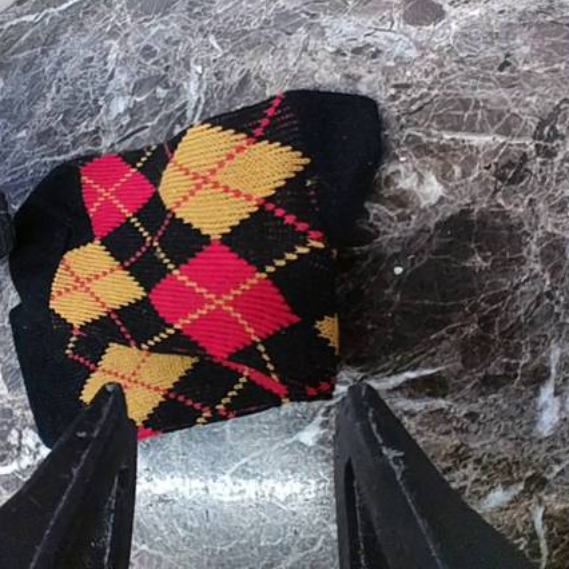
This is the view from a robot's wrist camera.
required jaw opening for the argyle sock: 0.095 m.
estimated depth of the argyle sock: 0.148 m.
